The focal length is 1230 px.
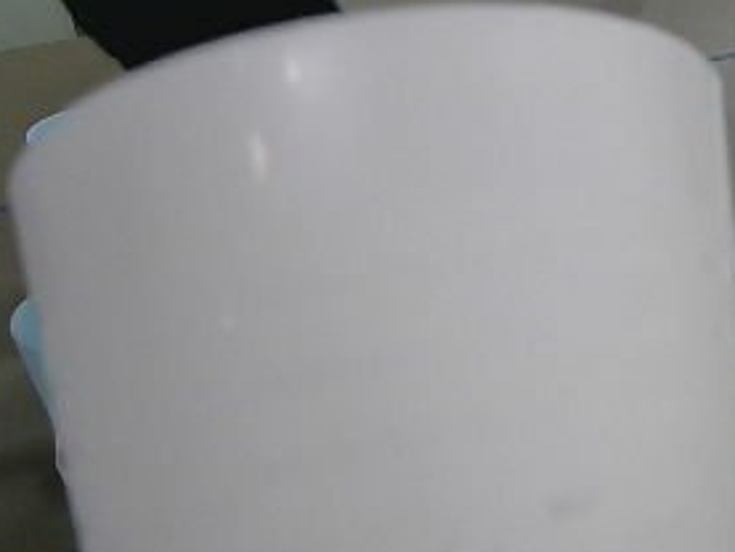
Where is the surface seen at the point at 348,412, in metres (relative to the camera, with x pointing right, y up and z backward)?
(-0.002, -0.014, -0.126)

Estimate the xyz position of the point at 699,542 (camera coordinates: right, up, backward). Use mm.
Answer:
(37, -30, -135)

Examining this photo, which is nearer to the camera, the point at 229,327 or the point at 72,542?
the point at 229,327

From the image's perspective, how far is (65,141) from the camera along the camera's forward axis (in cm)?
13.7

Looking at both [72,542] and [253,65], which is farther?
[72,542]

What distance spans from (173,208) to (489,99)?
0.112 ft

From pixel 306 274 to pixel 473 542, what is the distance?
0.032 metres

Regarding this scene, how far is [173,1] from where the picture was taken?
0.627 feet

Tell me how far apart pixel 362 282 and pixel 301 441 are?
1.7cm

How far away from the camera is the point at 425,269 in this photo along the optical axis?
0.407 ft

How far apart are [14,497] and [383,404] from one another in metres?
0.501

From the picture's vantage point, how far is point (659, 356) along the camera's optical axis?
5.22 inches

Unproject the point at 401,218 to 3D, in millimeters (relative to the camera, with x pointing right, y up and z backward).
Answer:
(3, 6, -124)

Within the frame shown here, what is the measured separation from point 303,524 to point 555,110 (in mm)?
50

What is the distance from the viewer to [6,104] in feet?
3.587

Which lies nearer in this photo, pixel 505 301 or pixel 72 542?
pixel 505 301

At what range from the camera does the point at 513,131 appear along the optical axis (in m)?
0.125

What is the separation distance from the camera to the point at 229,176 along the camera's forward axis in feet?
0.412

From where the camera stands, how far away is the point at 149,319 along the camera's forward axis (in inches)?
5.20

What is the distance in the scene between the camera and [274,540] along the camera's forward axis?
129 mm
